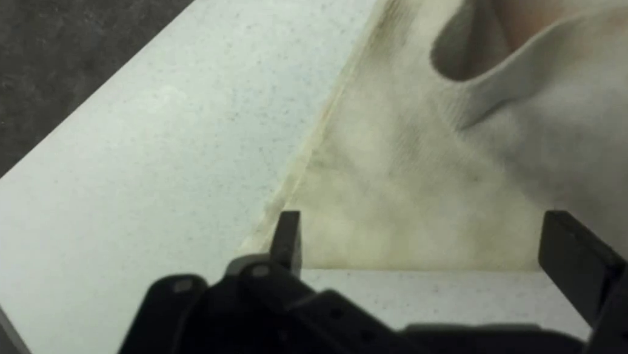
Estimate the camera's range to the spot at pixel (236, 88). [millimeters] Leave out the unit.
280
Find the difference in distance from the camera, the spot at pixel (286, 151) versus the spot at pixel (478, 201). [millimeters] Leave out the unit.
54
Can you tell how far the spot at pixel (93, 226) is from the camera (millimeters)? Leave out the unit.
429
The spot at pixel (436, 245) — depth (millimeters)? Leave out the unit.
245
